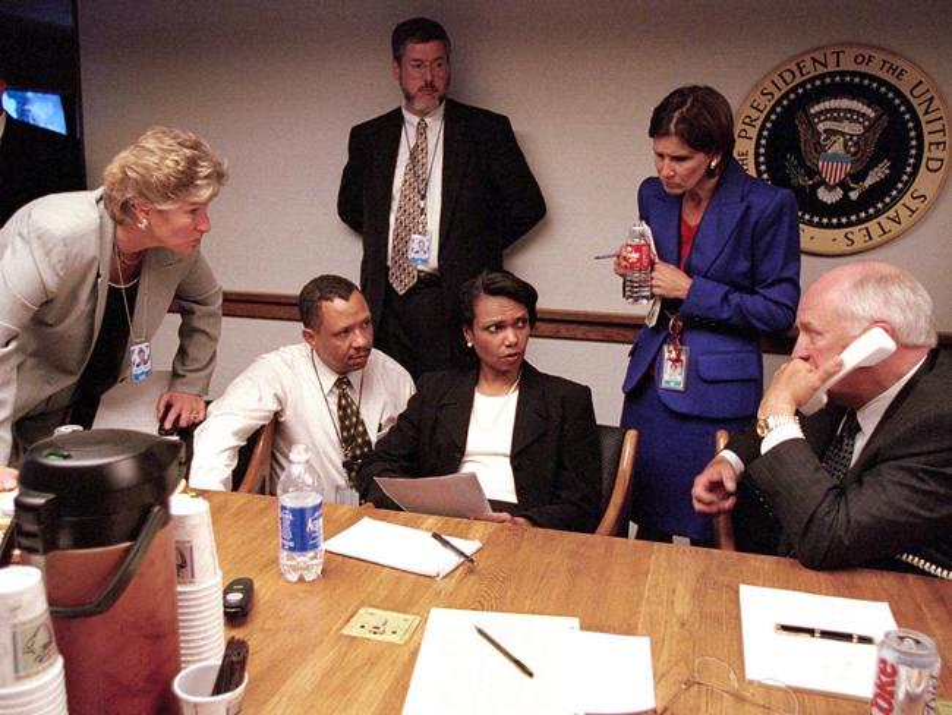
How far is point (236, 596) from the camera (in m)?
1.40
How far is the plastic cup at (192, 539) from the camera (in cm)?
110.1
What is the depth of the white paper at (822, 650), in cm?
131.9
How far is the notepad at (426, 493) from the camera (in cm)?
196.9
